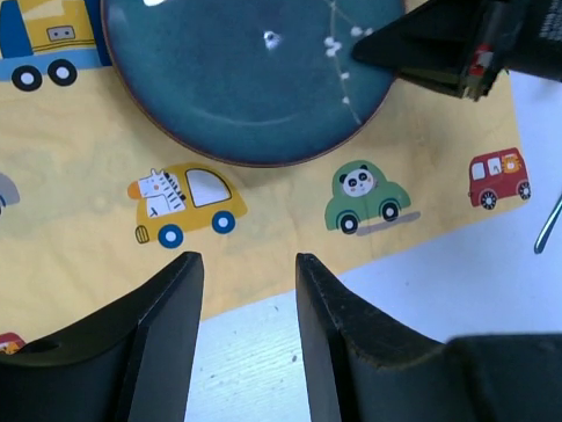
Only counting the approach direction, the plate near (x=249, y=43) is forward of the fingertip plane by 231 millimeters.
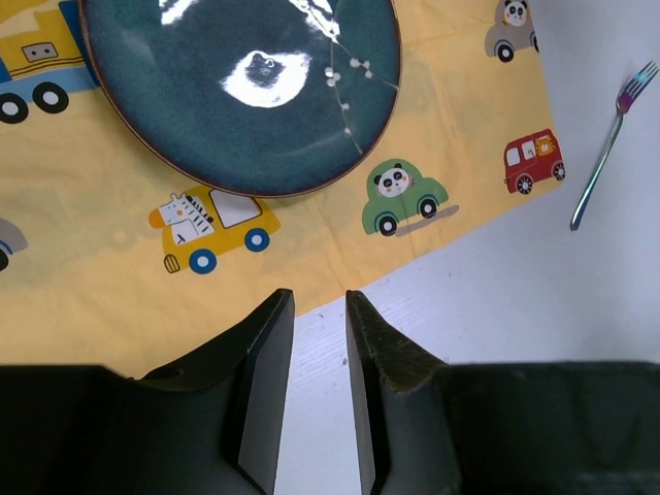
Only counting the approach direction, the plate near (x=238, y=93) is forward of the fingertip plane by 184 millimeters.
